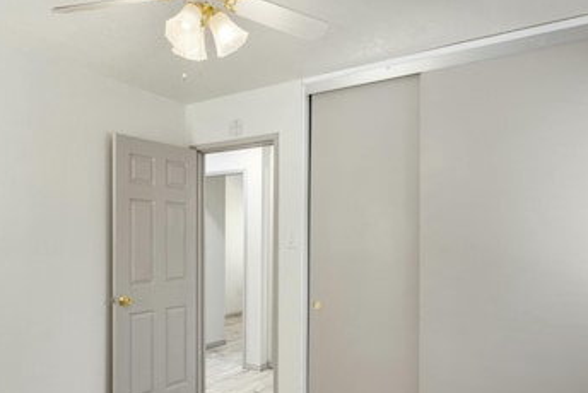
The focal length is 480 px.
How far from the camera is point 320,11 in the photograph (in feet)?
7.96

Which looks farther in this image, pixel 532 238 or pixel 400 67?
pixel 400 67

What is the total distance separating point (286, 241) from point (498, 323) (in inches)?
55.5

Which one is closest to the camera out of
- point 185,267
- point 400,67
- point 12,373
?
point 12,373

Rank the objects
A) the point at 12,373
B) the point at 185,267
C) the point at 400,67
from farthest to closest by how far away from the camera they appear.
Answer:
1. the point at 185,267
2. the point at 400,67
3. the point at 12,373

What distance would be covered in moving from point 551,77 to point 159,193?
8.12 ft

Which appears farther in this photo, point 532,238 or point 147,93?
point 147,93

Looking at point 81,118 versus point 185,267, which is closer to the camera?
point 81,118

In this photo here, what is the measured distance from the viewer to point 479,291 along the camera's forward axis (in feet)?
8.74

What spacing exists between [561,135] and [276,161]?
5.54 ft

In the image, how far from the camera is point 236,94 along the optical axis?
12.0 ft

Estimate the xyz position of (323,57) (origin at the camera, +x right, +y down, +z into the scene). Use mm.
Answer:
(162, -818, 3016)

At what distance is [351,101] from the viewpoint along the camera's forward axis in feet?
10.6

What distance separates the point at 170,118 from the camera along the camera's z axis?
3.75 metres

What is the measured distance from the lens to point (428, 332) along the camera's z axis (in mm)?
2773

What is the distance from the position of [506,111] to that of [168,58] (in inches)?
76.0

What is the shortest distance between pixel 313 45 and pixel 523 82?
112 centimetres

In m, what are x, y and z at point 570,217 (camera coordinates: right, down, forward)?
(1.34, 0.12, 2.49)

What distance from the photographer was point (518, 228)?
260 centimetres

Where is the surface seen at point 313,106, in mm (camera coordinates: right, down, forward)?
(115, -590, 3363)

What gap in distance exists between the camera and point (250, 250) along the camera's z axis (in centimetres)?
479

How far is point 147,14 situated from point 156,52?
0.48 m

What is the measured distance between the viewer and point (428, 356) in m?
2.76
